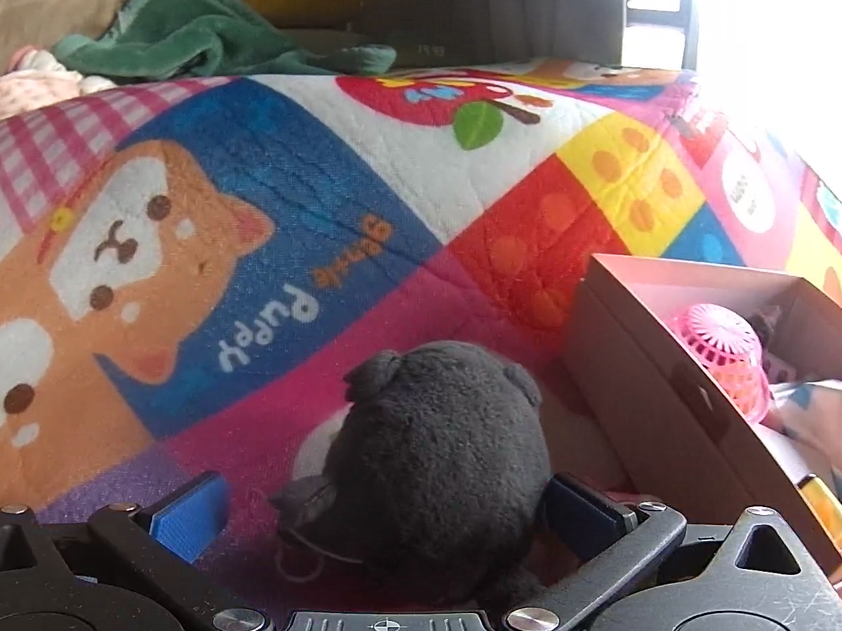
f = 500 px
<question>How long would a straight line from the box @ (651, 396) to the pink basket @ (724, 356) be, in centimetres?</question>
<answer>5.1 cm</answer>
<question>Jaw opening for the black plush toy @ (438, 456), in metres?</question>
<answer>0.061 m</answer>
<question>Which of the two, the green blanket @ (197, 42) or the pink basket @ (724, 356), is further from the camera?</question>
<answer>the green blanket</answer>
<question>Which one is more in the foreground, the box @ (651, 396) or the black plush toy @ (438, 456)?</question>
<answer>the black plush toy</answer>
